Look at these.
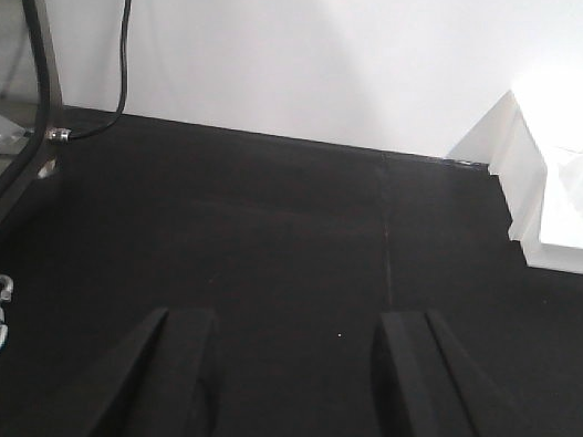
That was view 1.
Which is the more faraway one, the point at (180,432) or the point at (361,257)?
the point at (361,257)

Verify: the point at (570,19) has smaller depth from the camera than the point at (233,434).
no

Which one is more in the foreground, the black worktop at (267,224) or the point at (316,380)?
the point at (316,380)

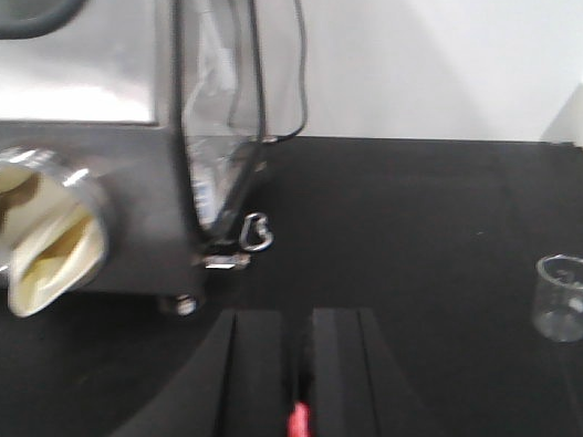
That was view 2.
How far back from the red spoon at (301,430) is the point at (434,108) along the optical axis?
around 92.3cm

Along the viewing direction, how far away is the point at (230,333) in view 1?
around 49.2cm

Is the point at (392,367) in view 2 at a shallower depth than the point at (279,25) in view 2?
yes

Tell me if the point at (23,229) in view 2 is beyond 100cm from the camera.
no

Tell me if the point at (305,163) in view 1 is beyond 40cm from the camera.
yes

